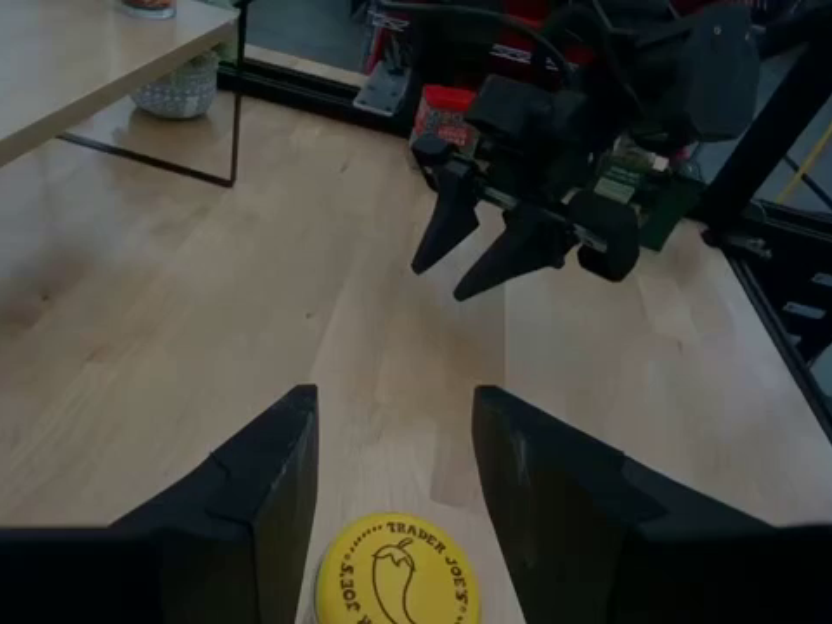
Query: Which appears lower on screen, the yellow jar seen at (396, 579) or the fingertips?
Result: In the image, the yellow jar seen at (396, 579) appears lower than the fingertips.
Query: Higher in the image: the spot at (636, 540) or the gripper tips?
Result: In the image, the gripper tips appear higher than the spot at (636, 540).
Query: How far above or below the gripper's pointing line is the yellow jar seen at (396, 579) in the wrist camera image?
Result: About 2.8 inches down.
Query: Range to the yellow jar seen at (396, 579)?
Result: 6.4 inches, roughly.
